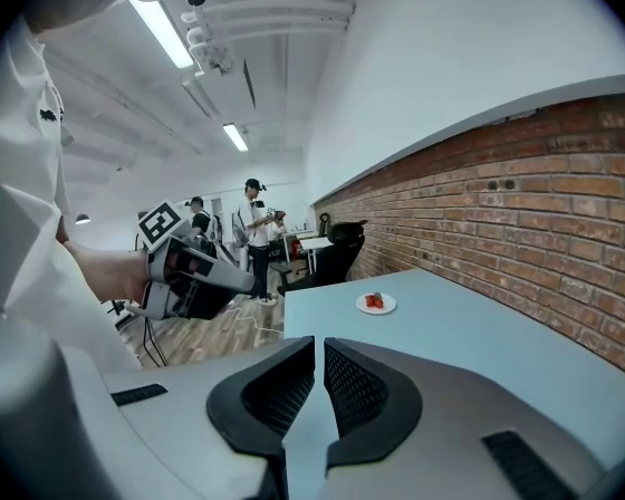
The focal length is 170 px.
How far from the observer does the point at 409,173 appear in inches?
34.85

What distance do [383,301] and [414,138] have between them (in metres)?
0.743

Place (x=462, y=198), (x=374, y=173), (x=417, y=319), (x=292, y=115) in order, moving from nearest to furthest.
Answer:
(x=417, y=319) → (x=462, y=198) → (x=374, y=173) → (x=292, y=115)

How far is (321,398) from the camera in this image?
0.913 ft

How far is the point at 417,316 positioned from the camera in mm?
491

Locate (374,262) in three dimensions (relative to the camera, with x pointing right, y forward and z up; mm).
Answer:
(575, 1502, -118)

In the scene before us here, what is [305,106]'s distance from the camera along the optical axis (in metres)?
2.440

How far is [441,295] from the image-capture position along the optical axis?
579 mm

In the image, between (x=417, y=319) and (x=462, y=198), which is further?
(x=462, y=198)

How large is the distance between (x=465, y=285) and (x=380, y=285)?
40.7cm

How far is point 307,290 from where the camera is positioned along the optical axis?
817 millimetres

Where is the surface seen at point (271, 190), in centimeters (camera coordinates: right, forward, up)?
(-111.3, 441.4, 162.8)

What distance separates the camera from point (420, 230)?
87.2 centimetres

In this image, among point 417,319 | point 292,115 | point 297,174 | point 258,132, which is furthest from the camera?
point 297,174

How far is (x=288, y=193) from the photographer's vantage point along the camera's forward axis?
14.650 ft

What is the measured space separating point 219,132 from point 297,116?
5.892 ft

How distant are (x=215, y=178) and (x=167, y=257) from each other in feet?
17.029

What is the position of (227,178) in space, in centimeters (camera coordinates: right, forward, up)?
(-237.9, 424.7, 200.6)

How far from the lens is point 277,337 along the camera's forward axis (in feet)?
4.881

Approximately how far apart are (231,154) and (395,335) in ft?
17.507

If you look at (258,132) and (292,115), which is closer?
(292,115)

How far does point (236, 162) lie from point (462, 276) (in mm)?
5217

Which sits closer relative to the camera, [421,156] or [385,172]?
[421,156]
